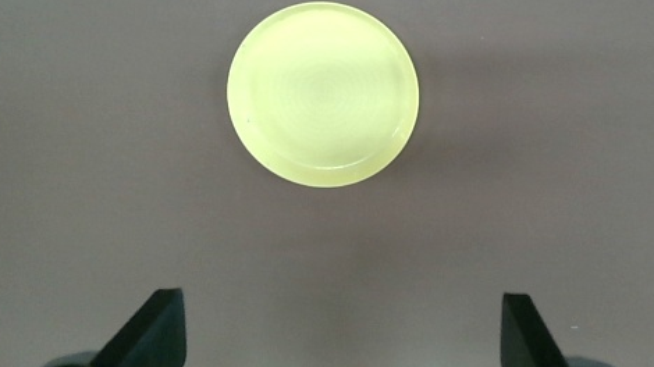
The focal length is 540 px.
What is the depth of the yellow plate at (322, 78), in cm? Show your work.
Real size ≈ 18.7 cm
Edges: (227, 95), (418, 95)
Apparent size = 418 − 227 = 191 px
Depth = focal length × real size ÷ apparent size = 540 × 18.7 ÷ 191 = 52.9 cm
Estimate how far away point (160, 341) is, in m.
0.134
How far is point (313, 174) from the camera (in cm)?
55.3
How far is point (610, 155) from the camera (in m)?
0.556
